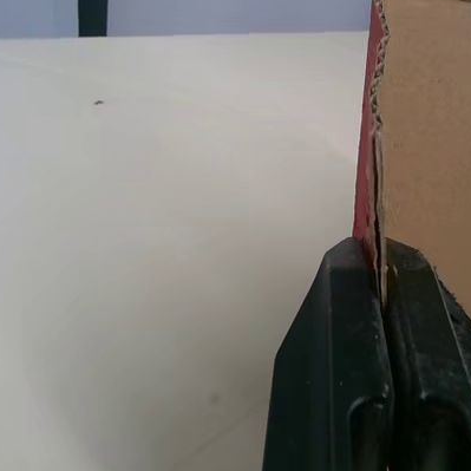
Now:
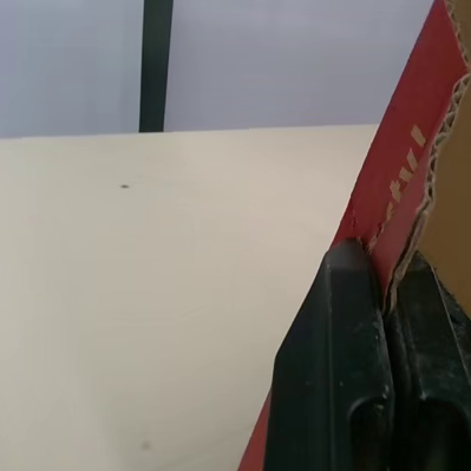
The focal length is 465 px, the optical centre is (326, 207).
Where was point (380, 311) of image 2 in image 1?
on the gripper
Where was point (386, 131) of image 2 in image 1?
on the gripper
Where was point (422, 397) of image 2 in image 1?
on the gripper
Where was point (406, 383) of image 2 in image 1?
on the gripper
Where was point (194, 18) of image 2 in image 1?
out of view
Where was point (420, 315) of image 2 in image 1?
on the gripper
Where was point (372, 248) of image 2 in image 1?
on the gripper
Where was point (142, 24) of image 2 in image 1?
out of view
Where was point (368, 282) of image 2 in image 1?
on the gripper
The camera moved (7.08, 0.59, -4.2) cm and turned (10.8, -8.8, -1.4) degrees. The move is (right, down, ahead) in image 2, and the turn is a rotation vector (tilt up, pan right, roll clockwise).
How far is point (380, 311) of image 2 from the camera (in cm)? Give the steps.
Same point in image 1: it moves with the camera, so can't triangulate
Depth by eye ≈ 6.8 cm
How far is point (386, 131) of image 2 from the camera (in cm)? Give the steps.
Same point in image 1: it moves with the camera, so can't triangulate
Depth by eye ≈ 8.3 cm
